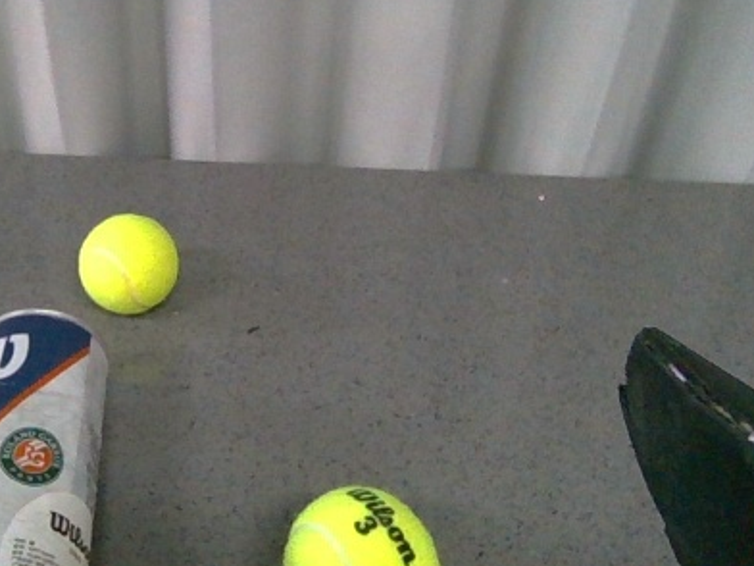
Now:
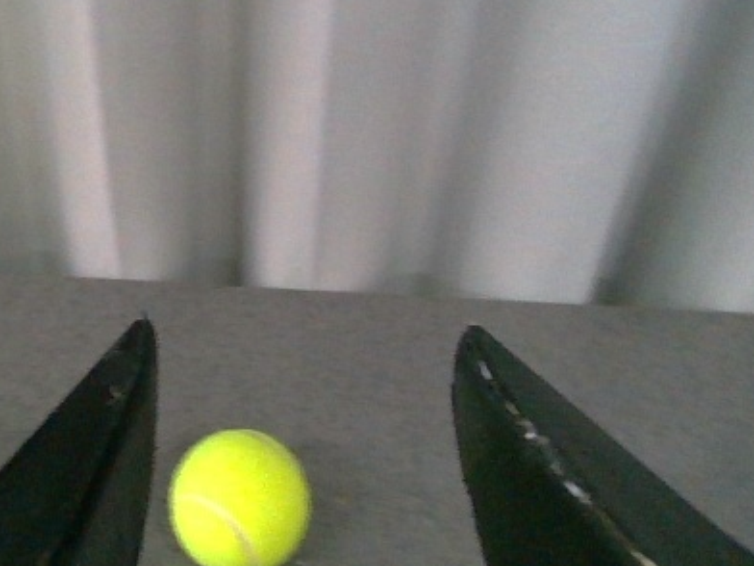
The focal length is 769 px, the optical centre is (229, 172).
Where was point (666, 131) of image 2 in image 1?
[480, 24]
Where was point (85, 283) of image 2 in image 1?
[36, 157]
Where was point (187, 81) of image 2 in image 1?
out of view
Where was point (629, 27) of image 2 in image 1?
out of view
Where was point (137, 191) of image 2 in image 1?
[74, 76]
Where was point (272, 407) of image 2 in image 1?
[171, 229]
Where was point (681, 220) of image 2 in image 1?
[505, 101]
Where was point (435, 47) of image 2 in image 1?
out of view
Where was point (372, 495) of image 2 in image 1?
[235, 276]
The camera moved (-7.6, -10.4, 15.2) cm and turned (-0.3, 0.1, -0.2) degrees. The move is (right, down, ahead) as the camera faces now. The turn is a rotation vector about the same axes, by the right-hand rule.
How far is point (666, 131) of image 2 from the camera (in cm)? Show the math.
Same point in image 1: (480, 24)
Lens distortion: small
Corrected for the turn = (480, 24) rotated by (0.3, -0.1, 0.2) degrees = (479, 21)
Parallax in x = 479 - 666 = -187 px
Pixels from centre = 479 - 229 = 250 px
Depth = (focal length * move right - pixels from centre * move ahead) / parallax = (769 * (-7.6) - 250 * 15.2) / (-187) = (-5844.4 - 3800) / (-187) = -9644.4 / (-187) = 51.6 cm
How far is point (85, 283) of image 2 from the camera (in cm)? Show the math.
Same point in image 1: (36, 157)
Lens distortion: small
Corrected for the turn = (36, 157) rotated by (0.3, -0.1, 0.2) degrees = (35, 152)
Parallax in y = 152 - 283 = -131 px
Pixels from centre = 152 - 172 = -20 px
Depth = (focal length * move down - pixels from centre * move ahead) / parallax = (769 * (-10.4) - (-20) * 15.2) / (-131) = (-7997.6 - (-304)) / (-131) = -7693.6 / (-131) = 58.7 cm
